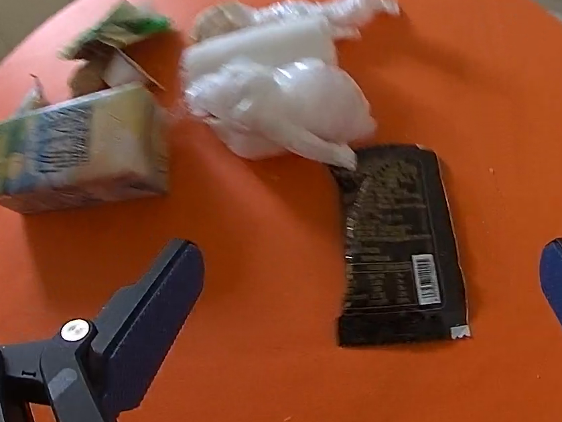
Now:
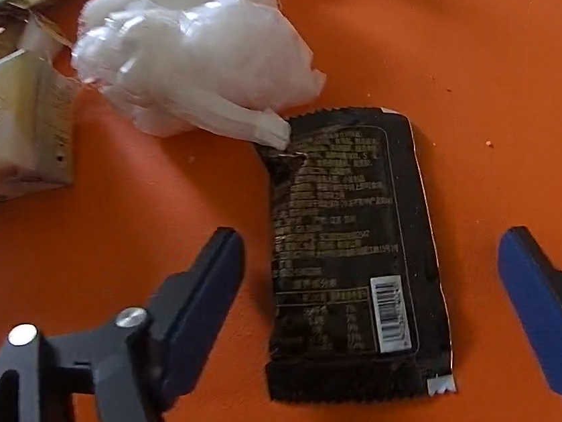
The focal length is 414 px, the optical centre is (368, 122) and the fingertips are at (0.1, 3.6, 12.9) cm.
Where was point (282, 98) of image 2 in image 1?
[351, 135]
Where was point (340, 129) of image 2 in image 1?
[390, 157]
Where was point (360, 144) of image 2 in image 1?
[404, 168]
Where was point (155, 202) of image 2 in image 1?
[245, 208]
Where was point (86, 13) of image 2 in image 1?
[187, 61]
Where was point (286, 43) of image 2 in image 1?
[353, 97]
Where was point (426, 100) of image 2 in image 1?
[449, 141]
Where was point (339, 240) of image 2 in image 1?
[391, 231]
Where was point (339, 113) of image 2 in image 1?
[388, 147]
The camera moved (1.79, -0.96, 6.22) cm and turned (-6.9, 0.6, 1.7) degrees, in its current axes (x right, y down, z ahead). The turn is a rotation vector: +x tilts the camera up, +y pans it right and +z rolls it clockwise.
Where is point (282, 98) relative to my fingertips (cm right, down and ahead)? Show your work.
In image 1: (351, 135)
Lens distortion: small
Without the rotation = (351, 135) rotated by (6.9, -0.6, -1.7) degrees = (346, 86)
Shift in x = 346 - 282 = 64 px
Pixels from centre = 346 - 368 = -22 px
Depth = (focal length * move right - pixels from centre * move ahead) / shift = (414 * 1.79 - (-22) * 6.22) / 64 = (741.06 - (-136.84)) / 64 = 877.9 / 64 = 13.7 cm
Right of the camera = (x - centre x) * depth / focal length = (282 - 368) * 13.7 / 414 = -2.8 cm
Down from the camera = (y - centre y) * depth / focal length = (98 - 122) * 13.7 / 414 = -0.8 cm
From the fingertips = (right, down, depth) - fingertips = (-2.8, -0.8, 13.7) - (0.1, 3.6, 12.9) = (-2.9, -4.4, 0.8) cm
Would the fingertips close on that exact spot? no
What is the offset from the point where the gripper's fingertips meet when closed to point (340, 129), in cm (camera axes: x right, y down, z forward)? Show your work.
In image 1: (390, 157)
Lens distortion: small
Without the rotation = (390, 157) rotated by (6.9, -0.6, -1.7) degrees = (386, 106)
Shift in x = 386 - 340 = 46 px
Pixels from centre = 386 - 368 = 18 px
Depth = (focal length * move right - pixels from centre * move ahead) / shift = (414 * 1.79 - 18 * 6.22) / 46 = (741.06 - 111.96) / 46 = 629.1 / 46 = 13.7 cm
Right of the camera = (x - centre x) * depth / focal length = (340 - 368) * 13.7 / 414 = -0.9 cm
Down from the camera = (y - centre y) * depth / focal length = (129 - 122) * 13.7 / 414 = 0.2 cm
From the fingertips = (right, down, depth) - fingertips = (-0.9, 0.2, 13.7) - (0.1, 3.6, 12.9) = (-1.0, -3.4, 0.8) cm
Would the fingertips close on that exact spot? no
